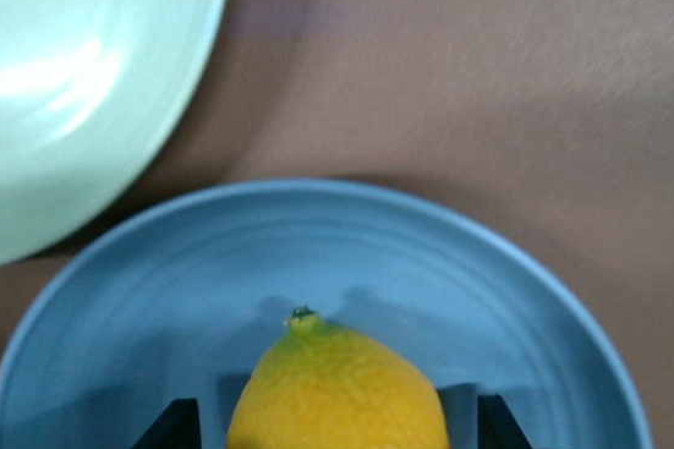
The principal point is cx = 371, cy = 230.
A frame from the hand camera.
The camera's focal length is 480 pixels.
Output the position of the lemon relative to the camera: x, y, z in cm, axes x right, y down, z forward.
(-0.8, 4.6, 10.5)
